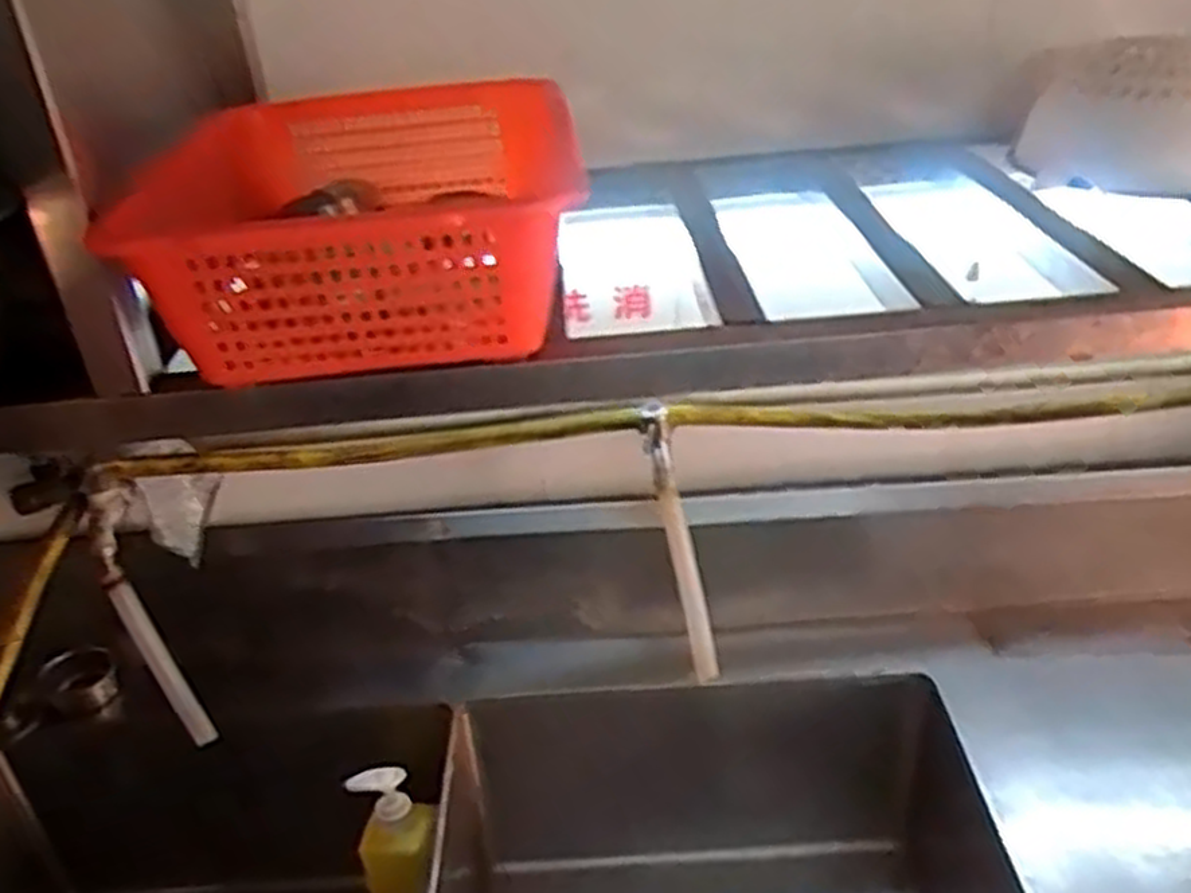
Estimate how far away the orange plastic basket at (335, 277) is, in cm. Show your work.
Endpoints: (85, 243), (587, 195)
Real size ≈ 33.2 cm
Size in pixels = √((587 − 85)² + (243 − 195)²) = 504 px
Focal length ≈ 1020 px
Depth = focal length × real size / size in pixels = 1020 × 33.2 / 504 = 67.2 cm
